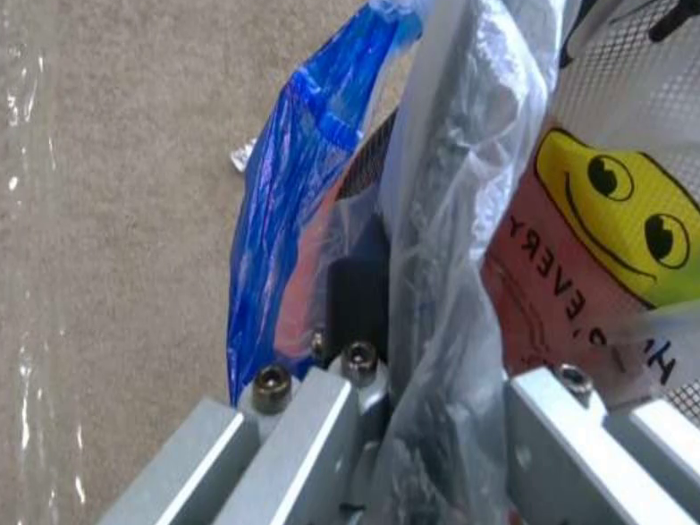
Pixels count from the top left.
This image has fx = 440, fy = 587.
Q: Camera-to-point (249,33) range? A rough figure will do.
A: Roughly 20 inches
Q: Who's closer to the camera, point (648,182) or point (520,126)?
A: Point (520,126)
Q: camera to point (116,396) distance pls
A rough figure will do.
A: Roughly 14 inches
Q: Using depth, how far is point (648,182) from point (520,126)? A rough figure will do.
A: Roughly 5 inches
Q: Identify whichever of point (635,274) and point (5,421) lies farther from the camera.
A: Point (5,421)
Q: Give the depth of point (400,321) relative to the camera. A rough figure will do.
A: Roughly 4 inches
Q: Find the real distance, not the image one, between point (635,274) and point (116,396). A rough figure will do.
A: Roughly 14 inches
